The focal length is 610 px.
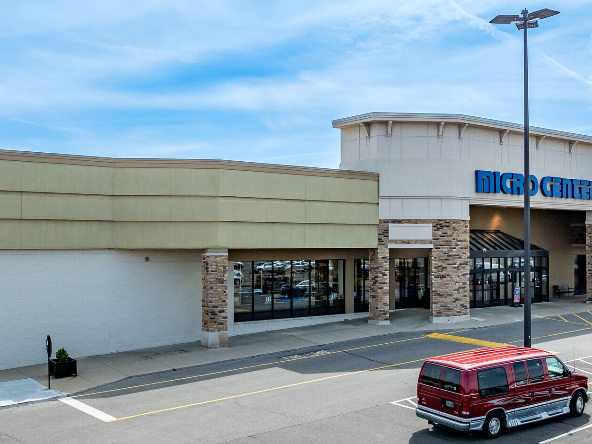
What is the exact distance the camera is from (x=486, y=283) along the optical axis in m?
37.5

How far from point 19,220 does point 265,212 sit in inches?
378

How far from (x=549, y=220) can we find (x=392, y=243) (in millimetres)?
16432

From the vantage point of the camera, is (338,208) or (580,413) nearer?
(580,413)

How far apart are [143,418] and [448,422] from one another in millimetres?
7766

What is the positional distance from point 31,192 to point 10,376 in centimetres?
660

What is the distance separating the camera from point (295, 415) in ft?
51.4

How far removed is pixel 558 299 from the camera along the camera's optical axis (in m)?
41.3

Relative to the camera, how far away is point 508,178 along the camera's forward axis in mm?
32688

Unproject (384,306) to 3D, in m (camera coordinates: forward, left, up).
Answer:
(30.13, -4.39, -4.22)

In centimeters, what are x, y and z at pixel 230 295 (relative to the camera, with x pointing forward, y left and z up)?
(2782, 297, -334)

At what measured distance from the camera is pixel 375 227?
99.5 ft

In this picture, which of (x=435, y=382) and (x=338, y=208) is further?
(x=338, y=208)

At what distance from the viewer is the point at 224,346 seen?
25248 mm

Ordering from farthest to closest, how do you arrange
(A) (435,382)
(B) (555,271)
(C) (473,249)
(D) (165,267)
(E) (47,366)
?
(B) (555,271), (C) (473,249), (D) (165,267), (E) (47,366), (A) (435,382)

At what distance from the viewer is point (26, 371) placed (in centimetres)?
2187

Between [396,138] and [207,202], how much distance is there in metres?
10.9

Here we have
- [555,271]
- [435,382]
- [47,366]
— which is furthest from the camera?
[555,271]

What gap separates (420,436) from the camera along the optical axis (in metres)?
13.7

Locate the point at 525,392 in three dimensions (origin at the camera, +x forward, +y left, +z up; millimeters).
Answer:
(13830, -5298, -3941)

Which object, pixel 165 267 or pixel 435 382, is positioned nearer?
pixel 435 382

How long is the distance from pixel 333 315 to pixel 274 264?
15.0 ft

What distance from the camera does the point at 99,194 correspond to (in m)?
24.4
